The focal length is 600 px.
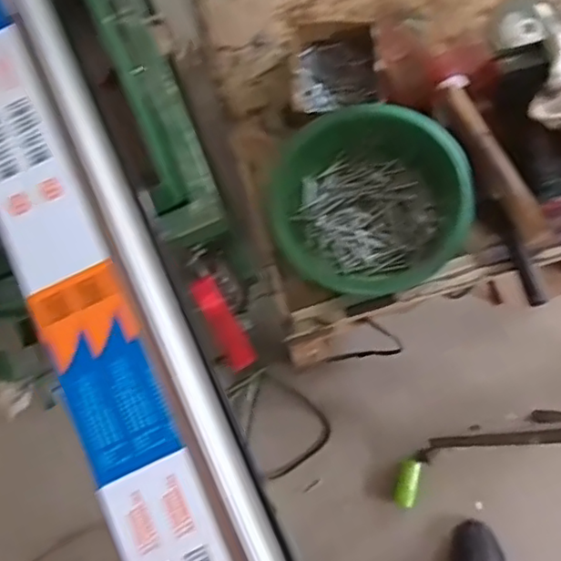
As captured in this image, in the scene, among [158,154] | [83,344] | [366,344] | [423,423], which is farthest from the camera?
[423,423]

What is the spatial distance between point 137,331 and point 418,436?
37.84 inches

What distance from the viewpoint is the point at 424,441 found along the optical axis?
1.264 m

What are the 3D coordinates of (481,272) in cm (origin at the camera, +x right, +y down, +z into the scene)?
(23.6, -0.9, 70.6)

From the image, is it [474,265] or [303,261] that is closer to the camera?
[303,261]

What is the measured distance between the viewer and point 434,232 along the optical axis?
0.724 metres

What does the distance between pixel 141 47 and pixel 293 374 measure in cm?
76.4

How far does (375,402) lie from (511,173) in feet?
2.372

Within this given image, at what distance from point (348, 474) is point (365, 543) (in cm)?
13.9

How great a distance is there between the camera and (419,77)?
2.357 feet

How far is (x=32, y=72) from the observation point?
19.14 inches

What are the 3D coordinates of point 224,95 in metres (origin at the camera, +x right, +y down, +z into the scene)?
(-0.073, -0.242, 0.782)

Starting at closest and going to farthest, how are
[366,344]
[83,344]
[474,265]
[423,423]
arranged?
[83,344]
[474,265]
[366,344]
[423,423]

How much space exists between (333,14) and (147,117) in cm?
32.1

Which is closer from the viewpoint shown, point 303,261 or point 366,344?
point 303,261

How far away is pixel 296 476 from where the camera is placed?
4.058 ft

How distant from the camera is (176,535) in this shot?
412 mm

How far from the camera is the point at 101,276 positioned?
45.2 centimetres

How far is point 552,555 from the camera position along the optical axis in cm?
120.4

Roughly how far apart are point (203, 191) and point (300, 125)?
0.594 ft

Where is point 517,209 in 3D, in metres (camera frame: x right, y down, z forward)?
(0.257, -0.078, 0.650)

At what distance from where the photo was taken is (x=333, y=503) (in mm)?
1234

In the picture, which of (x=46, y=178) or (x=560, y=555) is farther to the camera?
(x=560, y=555)
